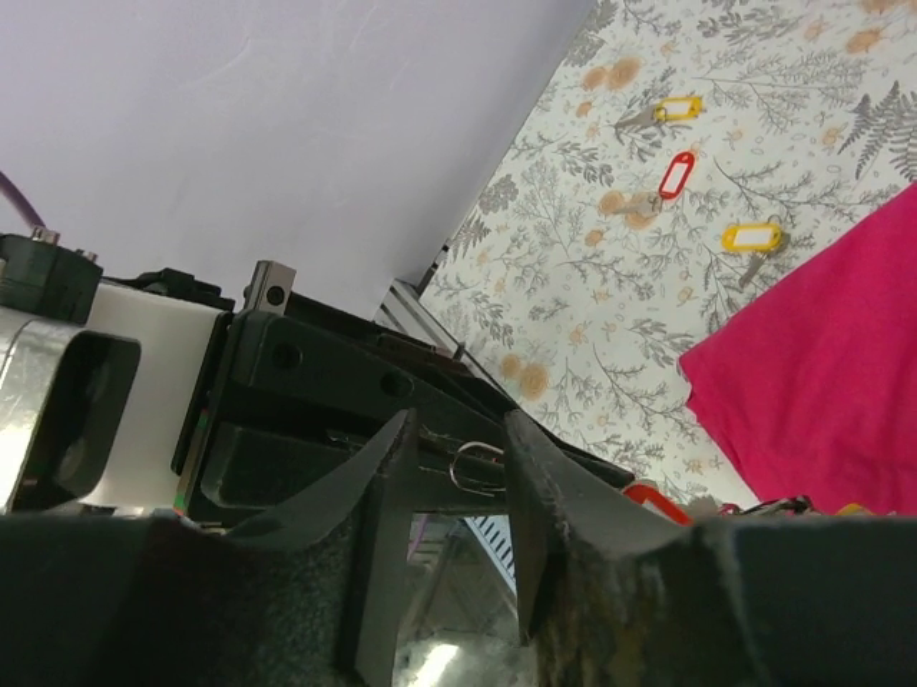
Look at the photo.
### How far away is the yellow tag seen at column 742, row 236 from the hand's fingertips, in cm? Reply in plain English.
The distance separating the yellow tag seen at column 742, row 236 from the fingertips is 40.6 cm.

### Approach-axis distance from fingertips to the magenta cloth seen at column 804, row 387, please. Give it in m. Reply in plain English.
Along the gripper's pointing direction, the magenta cloth seen at column 804, row 387 lies ahead of the fingertips by 0.146 m.

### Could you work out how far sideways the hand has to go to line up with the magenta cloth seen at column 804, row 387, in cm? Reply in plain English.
To line the gripper up with the magenta cloth seen at column 804, row 387, it needs to move 23.5 cm to the right.

